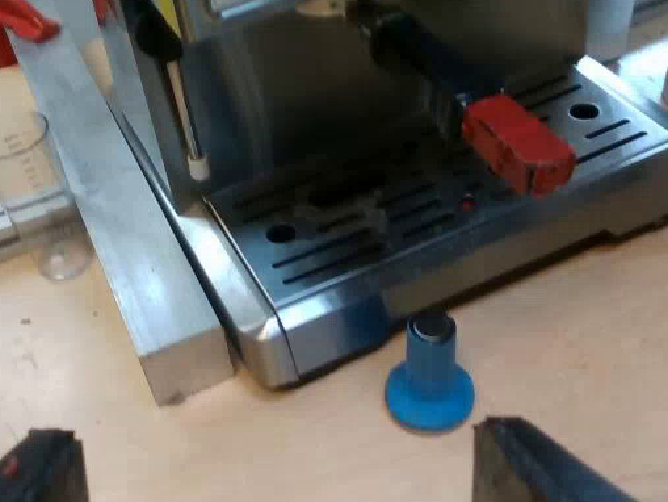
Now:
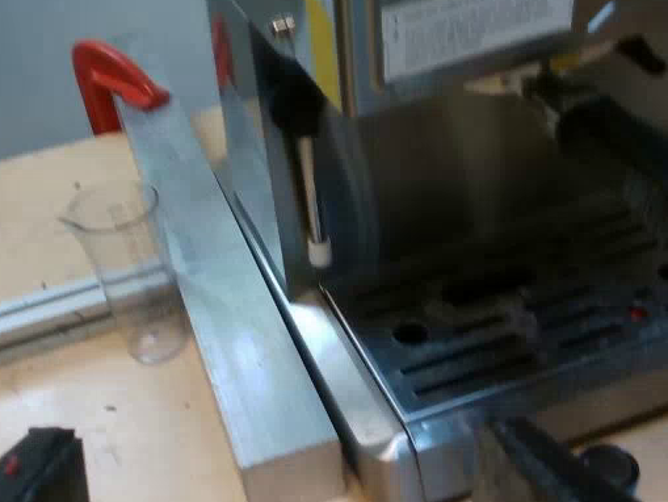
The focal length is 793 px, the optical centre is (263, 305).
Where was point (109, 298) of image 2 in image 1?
[15, 223]
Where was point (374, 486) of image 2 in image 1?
[255, 365]
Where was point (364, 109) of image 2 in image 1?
[200, 35]
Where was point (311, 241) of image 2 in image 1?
[190, 158]
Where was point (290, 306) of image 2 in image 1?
[178, 218]
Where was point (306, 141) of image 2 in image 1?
[173, 66]
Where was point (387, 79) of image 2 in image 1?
[214, 8]
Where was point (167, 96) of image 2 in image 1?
[57, 28]
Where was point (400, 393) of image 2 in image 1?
[272, 284]
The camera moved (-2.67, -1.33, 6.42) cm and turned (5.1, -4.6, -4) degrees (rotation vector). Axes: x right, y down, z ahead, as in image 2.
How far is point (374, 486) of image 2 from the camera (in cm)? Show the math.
Same point in image 1: (255, 365)
Lens distortion: small
With the camera's turn undone = (255, 365) rotated by (-5.1, 4.6, 4) degrees = (312, 438)
Parallax in x = 312 - 374 = -62 px
Pixels from centre = 312 - 263 = 49 px
Depth = (focal length · move right - pixels from centre · move ahead) / parallax = (793 · (-2.67) - 49 · 6.42) / (-62) = (-2117.31 - 314.58) / (-62) = -2431.89 / (-62) = 39.2 cm
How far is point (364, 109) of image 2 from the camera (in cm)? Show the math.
Same point in image 1: (200, 35)
Lens distortion: small
With the camera's turn undone = (200, 35) rotated by (-5.1, 4.6, 4) degrees = (281, 111)
Parallax in x = 281 - 364 = -83 px
Pixels from centre = 281 - 263 = 18 px
Depth = (focal length · move right - pixels from centre · move ahead) / parallax = (793 · (-2.67) - 18 · 6.42) / (-83) = (-2117.31 - 115.56) / (-83) = -2232.87 / (-83) = 26.9 cm
